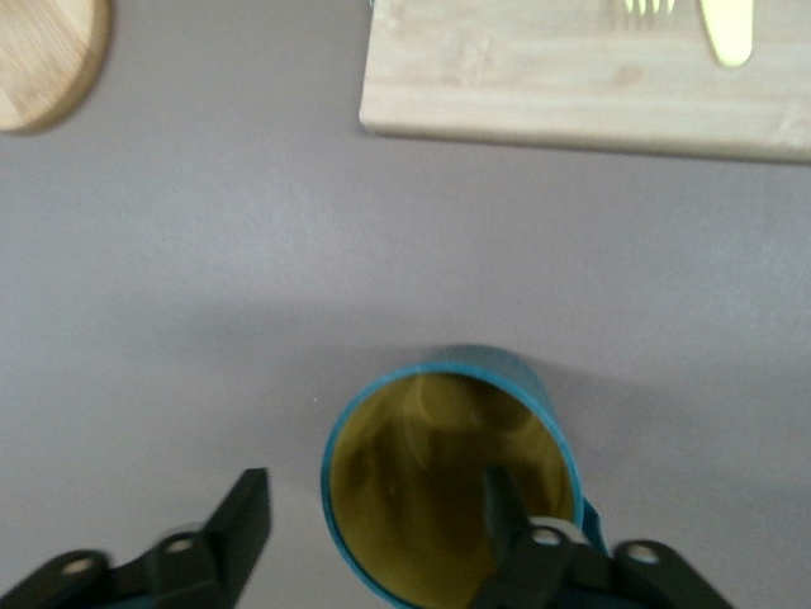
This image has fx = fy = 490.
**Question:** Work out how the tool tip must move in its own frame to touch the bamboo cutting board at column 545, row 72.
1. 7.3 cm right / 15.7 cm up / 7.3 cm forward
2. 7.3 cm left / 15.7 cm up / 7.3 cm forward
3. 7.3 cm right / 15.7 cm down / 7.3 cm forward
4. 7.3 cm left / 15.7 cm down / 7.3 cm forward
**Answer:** 1

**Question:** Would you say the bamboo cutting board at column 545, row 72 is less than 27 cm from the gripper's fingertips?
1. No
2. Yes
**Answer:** 2

